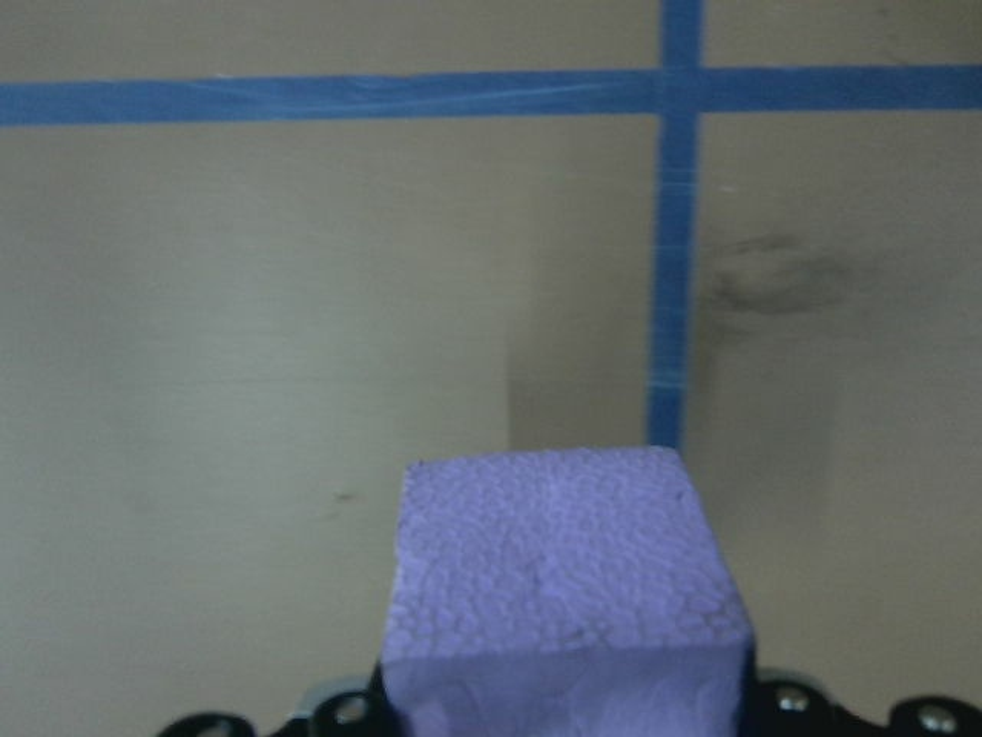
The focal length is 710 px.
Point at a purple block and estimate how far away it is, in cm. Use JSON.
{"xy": [562, 591], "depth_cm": 12.3}
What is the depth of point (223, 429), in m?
0.20
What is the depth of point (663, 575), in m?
0.13
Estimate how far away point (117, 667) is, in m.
0.23
